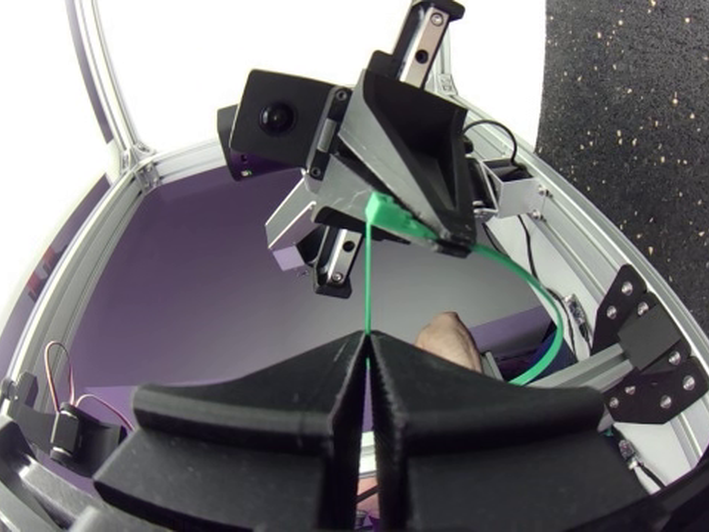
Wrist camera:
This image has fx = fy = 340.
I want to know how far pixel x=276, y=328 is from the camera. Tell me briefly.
Roughly 152.8 centimeters from the viewpoint.

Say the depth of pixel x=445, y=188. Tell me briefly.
Roughly 10.7 centimeters.

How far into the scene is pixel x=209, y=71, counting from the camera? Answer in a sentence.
It's about 59.6 centimeters away.

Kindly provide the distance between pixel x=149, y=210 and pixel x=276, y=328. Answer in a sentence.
My estimate is 149.6 centimeters.

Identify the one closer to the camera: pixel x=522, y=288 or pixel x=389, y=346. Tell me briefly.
Pixel x=389, y=346, it seems.

